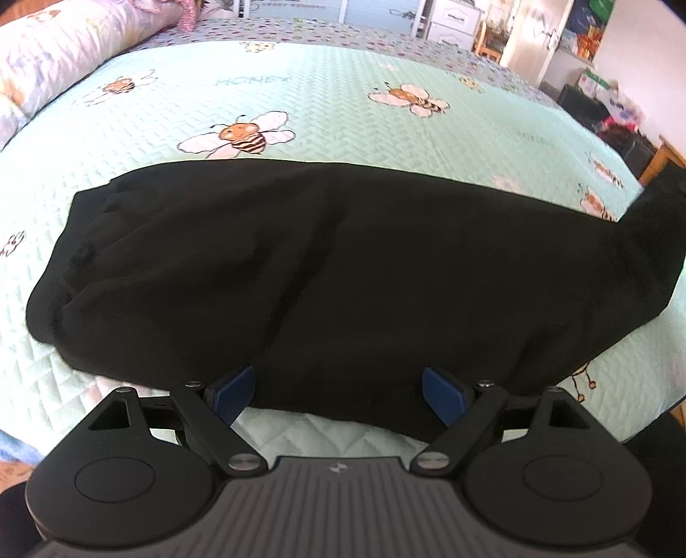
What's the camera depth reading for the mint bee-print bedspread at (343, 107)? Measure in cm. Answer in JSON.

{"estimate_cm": 40.8}

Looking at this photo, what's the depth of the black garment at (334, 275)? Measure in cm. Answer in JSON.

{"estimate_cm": 21.2}

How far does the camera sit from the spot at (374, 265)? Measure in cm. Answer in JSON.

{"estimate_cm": 22.2}

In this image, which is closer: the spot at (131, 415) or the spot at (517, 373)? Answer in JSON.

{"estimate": "spot at (131, 415)"}

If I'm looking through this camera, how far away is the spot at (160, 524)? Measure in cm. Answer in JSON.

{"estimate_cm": 3.8}

